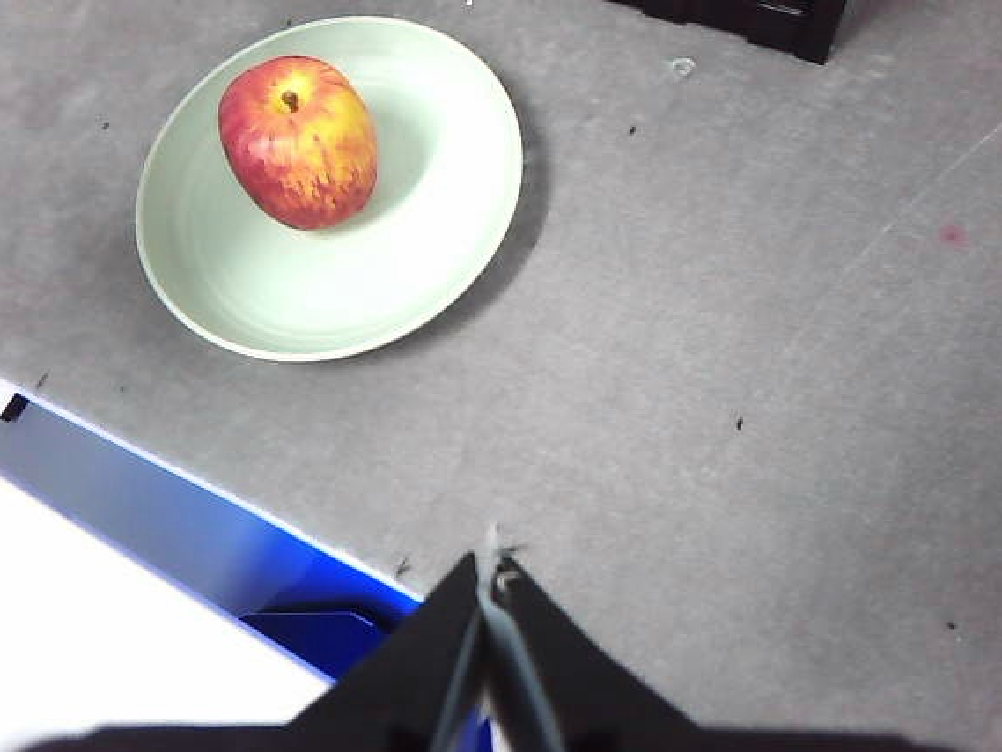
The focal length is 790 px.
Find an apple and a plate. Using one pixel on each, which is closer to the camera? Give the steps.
Apple: at (293, 122), depth ≈ 35.2 cm
Plate: at (266, 289), depth ≈ 40.4 cm
Comparison: 35.2 < 40.4
Answer: apple
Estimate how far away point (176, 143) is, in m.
0.422
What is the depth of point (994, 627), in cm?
31.1
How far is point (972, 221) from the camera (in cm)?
36.5
